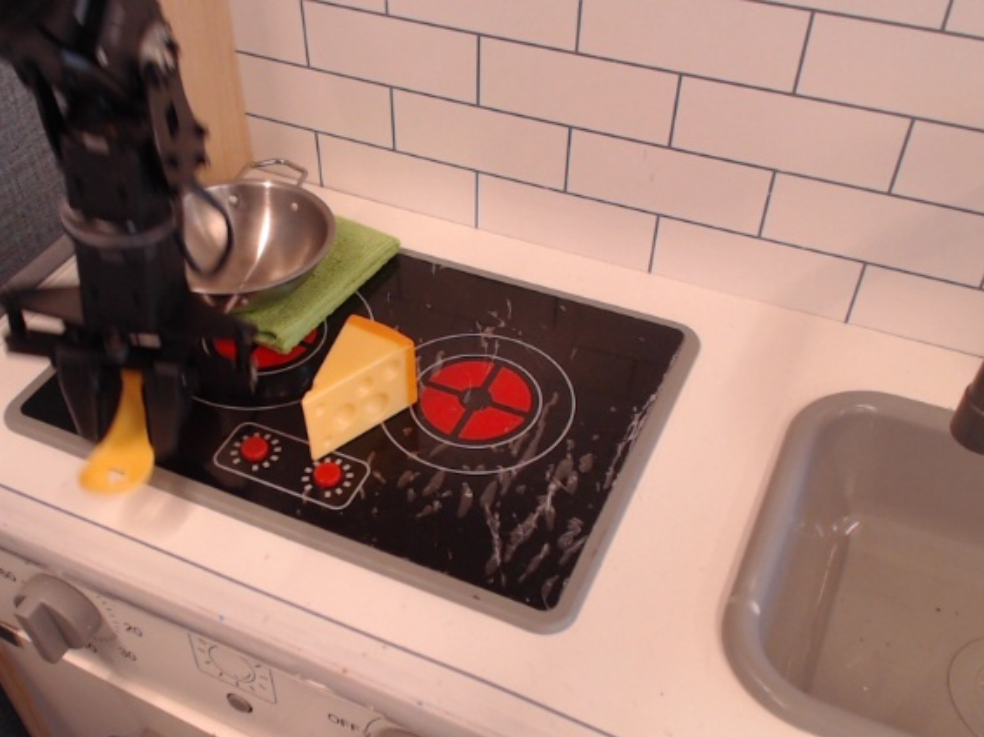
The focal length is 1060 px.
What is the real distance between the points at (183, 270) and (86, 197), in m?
0.072
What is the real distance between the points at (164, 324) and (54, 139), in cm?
8.1
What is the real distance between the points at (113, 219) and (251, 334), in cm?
6.9
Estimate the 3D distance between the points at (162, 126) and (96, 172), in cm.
3.2
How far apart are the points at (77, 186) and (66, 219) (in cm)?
1.5
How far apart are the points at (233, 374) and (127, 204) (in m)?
0.087
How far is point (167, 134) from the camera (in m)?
0.363
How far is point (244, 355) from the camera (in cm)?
42.9
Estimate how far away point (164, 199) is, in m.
0.394
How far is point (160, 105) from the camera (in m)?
0.351
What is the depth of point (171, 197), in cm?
38.3
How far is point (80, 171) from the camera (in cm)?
36.9
